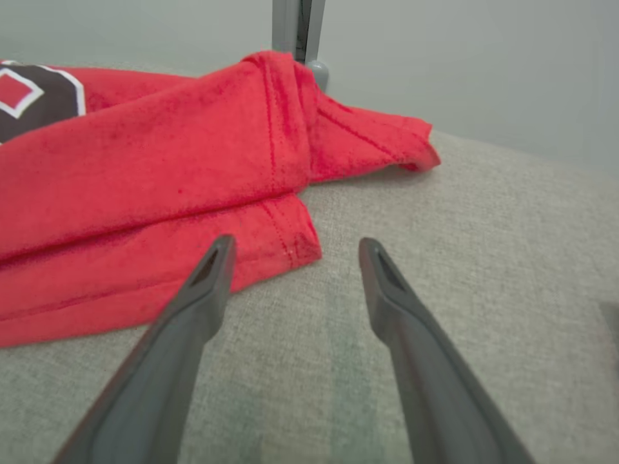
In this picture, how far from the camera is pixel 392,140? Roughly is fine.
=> 16 cm
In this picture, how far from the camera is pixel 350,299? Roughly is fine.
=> 13 cm
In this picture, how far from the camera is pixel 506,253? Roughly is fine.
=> 16 cm
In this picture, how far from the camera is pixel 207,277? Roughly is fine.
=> 9 cm
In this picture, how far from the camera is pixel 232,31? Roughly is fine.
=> 46 cm
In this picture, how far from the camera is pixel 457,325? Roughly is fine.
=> 13 cm
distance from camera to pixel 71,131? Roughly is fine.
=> 11 cm
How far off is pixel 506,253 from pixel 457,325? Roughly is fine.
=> 5 cm
